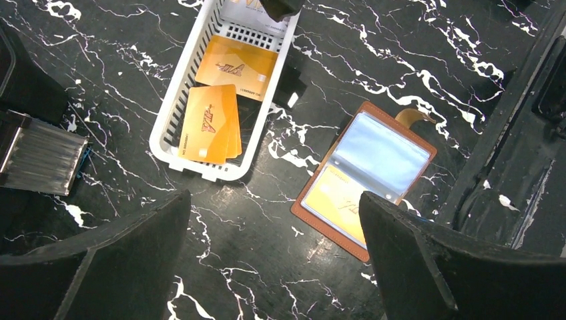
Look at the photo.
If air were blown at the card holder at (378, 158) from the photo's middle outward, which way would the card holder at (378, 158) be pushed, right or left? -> Right.
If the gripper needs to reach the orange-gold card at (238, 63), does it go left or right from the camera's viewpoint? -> Left.
